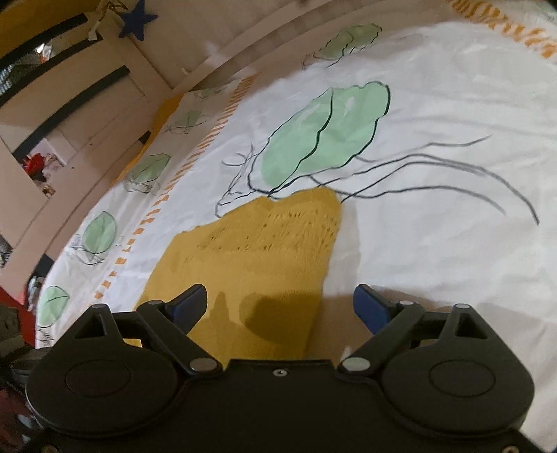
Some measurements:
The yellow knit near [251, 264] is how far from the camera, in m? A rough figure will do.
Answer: About 0.17 m.
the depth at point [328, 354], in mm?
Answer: About 123 mm.
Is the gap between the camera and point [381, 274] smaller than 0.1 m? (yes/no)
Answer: No.
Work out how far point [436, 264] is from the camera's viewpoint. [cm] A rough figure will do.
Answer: About 12 cm.
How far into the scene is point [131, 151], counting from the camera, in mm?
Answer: About 997 mm.
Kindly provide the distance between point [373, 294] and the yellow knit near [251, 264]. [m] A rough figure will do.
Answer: About 0.09 m.
